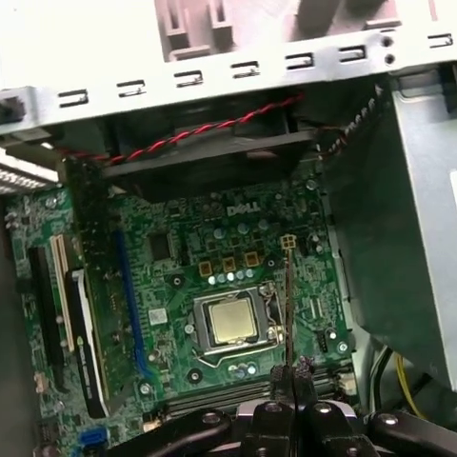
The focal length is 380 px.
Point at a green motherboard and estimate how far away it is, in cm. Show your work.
Location: (199, 261)
Edges: (26, 319), (339, 272)
Size in the image = √((339 − 26)² + (319 − 272)²) = 317 px
Real size ≈ 24.7 cm
Distance = focal length × real size / size in the image = 380 × 24.7 / 317 = 29.6 cm
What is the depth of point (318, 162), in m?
0.310
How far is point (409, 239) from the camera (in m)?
0.176
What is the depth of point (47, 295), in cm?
28.3
